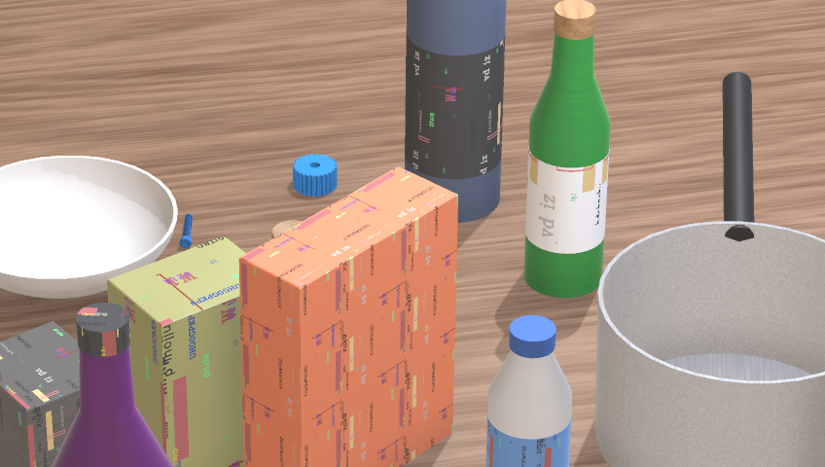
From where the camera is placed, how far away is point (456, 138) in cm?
230.2

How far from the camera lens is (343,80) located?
2532mm

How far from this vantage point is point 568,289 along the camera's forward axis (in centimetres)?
225.2

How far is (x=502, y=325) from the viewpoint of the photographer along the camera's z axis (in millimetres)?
2224

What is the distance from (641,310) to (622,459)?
0.13 metres

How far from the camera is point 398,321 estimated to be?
200.4 cm

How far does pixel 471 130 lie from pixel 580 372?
23.3 centimetres

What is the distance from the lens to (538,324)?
75.85 inches

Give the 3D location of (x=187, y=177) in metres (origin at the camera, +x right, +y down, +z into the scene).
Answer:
(-0.181, -0.045, 2.396)

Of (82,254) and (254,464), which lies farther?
(82,254)

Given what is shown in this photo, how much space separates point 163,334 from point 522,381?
9.35 inches

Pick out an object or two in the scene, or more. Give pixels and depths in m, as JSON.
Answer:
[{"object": "bottle", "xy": [529, 401], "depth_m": 1.925}, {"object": "box", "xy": [352, 330], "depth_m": 1.967}]

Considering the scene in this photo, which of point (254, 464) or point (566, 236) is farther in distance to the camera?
point (566, 236)

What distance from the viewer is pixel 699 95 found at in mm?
2517

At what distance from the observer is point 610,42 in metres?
2.59

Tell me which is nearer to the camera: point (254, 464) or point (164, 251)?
point (254, 464)

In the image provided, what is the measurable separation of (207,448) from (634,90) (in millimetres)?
650

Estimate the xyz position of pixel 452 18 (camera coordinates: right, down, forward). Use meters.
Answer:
(0.030, -0.161, 2.246)
